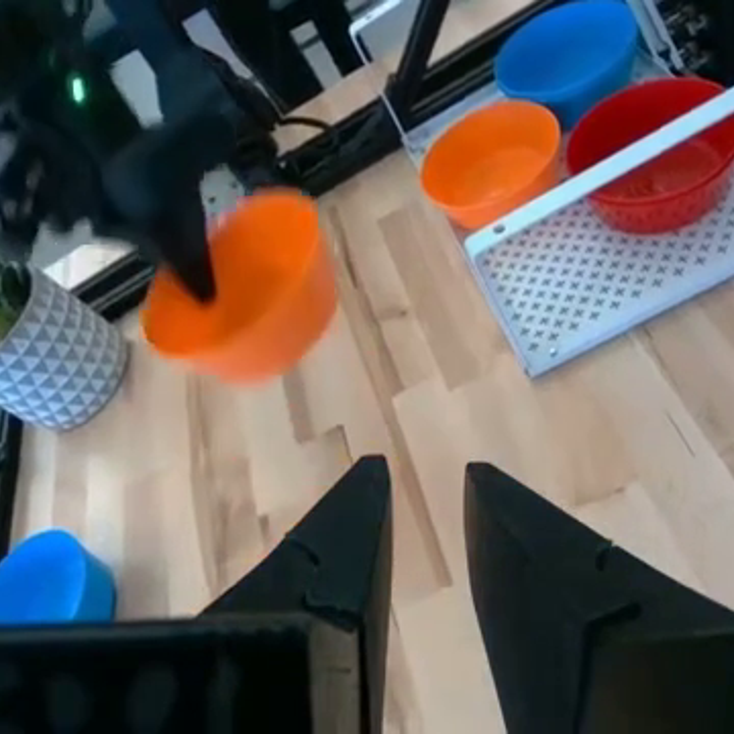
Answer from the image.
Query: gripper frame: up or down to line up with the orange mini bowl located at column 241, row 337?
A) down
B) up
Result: A)
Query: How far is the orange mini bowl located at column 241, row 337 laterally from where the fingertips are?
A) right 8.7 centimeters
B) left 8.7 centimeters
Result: B)
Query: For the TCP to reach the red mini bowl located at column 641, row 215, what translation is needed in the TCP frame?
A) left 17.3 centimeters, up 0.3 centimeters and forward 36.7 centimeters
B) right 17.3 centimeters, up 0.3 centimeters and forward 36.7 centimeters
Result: B)
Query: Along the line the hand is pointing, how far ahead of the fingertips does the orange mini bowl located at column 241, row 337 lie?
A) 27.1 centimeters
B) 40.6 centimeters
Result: A)
